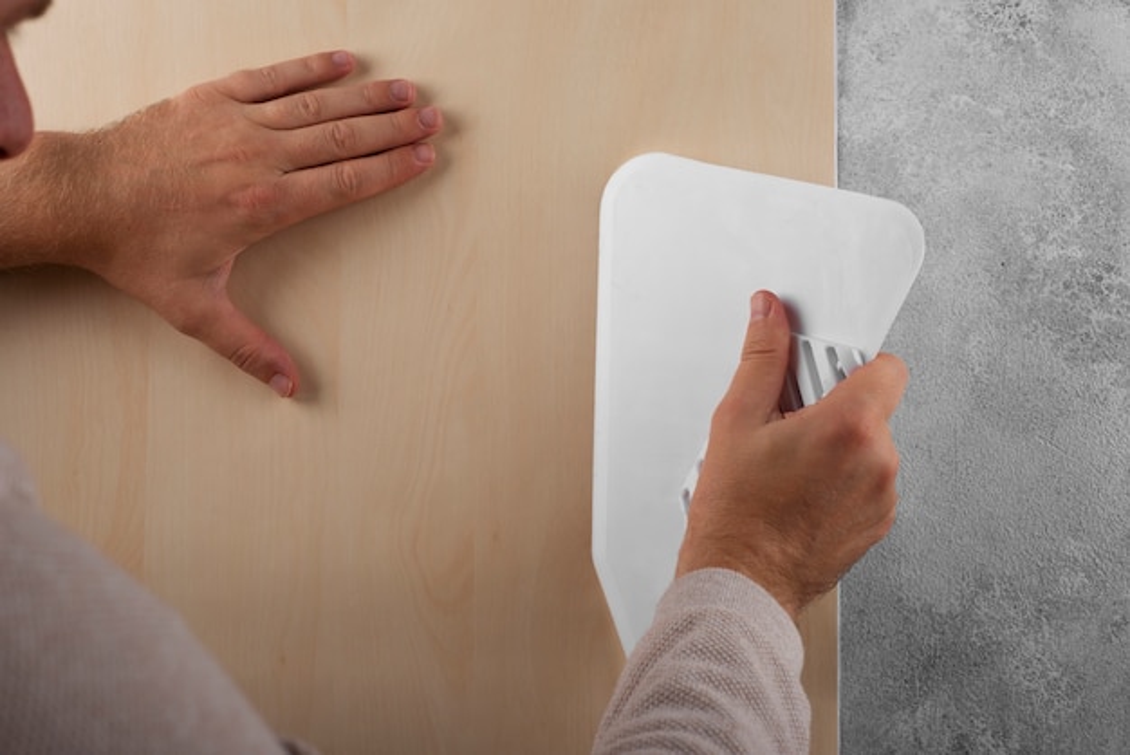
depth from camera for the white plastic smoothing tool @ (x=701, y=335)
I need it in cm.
The depth is 83.2 centimetres.
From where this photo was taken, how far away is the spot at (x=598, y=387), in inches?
Roughly 33.2 inches.
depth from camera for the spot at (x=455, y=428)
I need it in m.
About 0.842 metres.
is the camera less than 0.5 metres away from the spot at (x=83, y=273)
No.
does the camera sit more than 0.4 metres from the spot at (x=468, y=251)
Yes.
